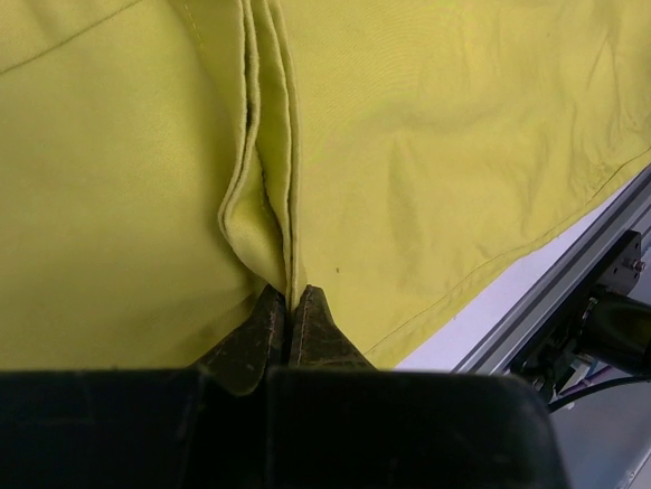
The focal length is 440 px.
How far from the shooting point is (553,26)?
0.810 feet

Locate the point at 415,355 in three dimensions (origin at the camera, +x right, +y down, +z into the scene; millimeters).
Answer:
(57, 70, 279)

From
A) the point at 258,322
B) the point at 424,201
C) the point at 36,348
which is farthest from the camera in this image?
the point at 424,201

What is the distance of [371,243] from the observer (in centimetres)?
20.6

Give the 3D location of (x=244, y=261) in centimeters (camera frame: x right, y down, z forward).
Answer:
(-2.8, 0.6, 15.2)

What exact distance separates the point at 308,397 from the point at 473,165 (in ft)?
0.74

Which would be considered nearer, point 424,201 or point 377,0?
point 377,0

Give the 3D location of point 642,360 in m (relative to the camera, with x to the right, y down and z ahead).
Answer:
(0.255, 0.094, 0.356)

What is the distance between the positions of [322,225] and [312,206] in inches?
0.42

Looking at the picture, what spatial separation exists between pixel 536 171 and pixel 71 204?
253mm

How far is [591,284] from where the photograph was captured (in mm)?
401

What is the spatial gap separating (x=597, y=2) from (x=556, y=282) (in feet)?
0.69

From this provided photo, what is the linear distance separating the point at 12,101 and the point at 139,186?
0.04 meters

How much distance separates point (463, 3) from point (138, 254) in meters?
0.17

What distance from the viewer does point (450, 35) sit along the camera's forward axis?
0.640ft

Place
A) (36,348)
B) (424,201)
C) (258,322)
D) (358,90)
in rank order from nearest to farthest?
(258,322) < (36,348) < (358,90) < (424,201)

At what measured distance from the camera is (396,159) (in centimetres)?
20.0

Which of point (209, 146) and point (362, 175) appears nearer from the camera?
point (209, 146)

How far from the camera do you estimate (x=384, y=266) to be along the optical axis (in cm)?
21.5

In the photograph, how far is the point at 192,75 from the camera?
13.3 centimetres

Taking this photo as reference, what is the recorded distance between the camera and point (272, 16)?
0.448ft

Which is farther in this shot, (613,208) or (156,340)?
(613,208)

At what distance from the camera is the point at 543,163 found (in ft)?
0.90
